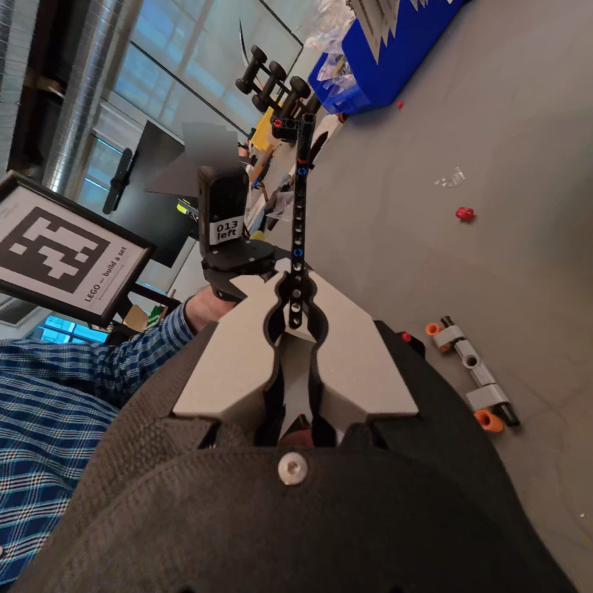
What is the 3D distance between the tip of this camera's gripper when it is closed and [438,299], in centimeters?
9.2

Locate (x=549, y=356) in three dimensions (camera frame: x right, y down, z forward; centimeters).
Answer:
(10.7, 2.5, 10.5)

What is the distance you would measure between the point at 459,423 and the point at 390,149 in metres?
0.324

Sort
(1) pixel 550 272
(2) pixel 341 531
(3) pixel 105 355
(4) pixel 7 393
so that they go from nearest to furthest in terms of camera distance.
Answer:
(2) pixel 341 531
(1) pixel 550 272
(4) pixel 7 393
(3) pixel 105 355

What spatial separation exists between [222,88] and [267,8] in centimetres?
120.0

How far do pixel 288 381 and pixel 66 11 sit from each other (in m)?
5.103

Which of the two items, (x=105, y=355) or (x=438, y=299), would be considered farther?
(x=105, y=355)

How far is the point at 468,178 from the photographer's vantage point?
183 millimetres

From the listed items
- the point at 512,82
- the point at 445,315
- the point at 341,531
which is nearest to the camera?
the point at 341,531

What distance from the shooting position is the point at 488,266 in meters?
0.143

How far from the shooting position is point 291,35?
3.825 m

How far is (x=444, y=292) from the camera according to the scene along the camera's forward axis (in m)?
0.158

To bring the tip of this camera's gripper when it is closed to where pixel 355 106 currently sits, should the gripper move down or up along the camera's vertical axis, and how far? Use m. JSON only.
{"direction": "up", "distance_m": 0.286}

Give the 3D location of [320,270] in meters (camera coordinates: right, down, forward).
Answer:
(0.030, -0.033, 0.308)

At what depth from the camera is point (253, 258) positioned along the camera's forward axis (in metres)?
0.254

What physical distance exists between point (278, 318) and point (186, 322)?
0.266 meters

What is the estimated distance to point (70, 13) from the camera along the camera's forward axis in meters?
2.932

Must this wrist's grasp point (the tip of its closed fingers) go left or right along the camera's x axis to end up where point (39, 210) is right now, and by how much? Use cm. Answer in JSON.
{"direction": "left", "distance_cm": 57.7}

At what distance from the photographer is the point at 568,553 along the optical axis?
0.265 ft

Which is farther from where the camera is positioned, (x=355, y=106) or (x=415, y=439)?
(x=355, y=106)

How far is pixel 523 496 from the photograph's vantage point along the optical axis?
9.4 centimetres

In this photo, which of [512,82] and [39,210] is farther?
[39,210]

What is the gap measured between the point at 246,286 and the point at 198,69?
17.318ft

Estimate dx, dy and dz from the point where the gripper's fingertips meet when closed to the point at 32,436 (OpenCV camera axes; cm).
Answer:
(-24.1, 14.3, 7.4)

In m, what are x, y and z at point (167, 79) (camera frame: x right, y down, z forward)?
(-1.996, -3.364, 3.851)

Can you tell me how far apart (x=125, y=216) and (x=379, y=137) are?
4096 mm

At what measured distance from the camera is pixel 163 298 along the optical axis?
68.3 centimetres
